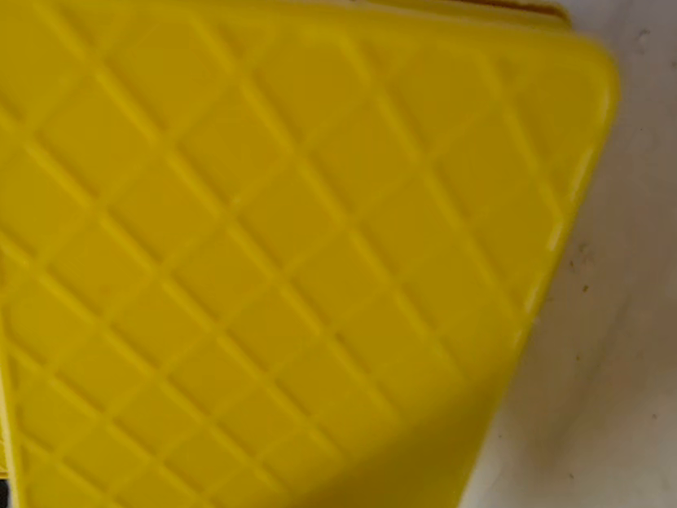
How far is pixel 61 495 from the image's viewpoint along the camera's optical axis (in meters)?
0.066

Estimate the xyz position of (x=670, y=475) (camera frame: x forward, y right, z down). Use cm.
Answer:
(14.6, 7.8, 5.1)

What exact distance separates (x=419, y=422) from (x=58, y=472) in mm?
49

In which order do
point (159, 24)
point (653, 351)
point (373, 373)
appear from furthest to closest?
point (653, 351), point (373, 373), point (159, 24)

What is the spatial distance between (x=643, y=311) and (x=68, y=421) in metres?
0.149

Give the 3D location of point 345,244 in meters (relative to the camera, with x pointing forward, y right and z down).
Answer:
(0.062, 0.000, -0.001)

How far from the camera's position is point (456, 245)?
0.066m

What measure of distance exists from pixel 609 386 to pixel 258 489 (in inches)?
4.96

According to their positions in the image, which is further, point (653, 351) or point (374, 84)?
point (653, 351)

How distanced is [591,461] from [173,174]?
15.9 cm

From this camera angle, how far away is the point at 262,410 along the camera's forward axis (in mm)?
69

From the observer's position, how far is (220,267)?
2.35 inches

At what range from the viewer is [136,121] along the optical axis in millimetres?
51

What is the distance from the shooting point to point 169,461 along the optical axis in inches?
2.72

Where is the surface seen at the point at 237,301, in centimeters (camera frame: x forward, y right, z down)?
(6.2, -1.2, 0.5)

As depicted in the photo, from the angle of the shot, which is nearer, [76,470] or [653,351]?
[76,470]

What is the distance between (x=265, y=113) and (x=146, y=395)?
0.114ft

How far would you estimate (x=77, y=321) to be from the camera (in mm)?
58

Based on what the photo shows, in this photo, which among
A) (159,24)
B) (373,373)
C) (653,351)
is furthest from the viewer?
(653,351)

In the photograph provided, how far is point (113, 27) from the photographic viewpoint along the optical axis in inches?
1.89

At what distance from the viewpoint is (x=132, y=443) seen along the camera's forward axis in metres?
0.066

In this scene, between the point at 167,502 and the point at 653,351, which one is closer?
the point at 167,502
